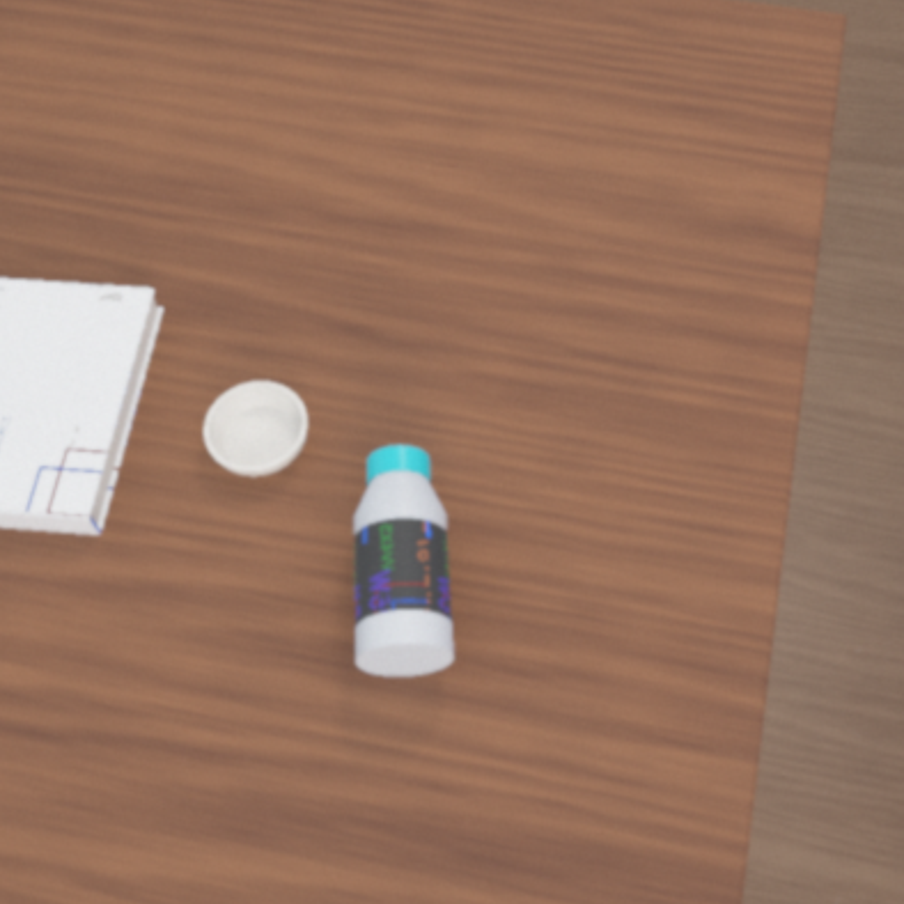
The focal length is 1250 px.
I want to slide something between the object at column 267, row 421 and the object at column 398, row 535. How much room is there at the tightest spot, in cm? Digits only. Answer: 3.8
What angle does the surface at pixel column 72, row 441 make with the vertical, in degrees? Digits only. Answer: 90
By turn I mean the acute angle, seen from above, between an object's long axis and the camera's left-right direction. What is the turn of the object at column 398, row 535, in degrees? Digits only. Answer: 87
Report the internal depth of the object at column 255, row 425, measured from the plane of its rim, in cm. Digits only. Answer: 1.3
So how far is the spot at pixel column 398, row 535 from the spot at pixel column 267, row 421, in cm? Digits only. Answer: 11.9
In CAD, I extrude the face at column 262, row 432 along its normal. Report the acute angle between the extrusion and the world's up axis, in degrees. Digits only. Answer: 0
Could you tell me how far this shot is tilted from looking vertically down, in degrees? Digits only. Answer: 28
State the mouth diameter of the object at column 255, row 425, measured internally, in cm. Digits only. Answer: 4.7
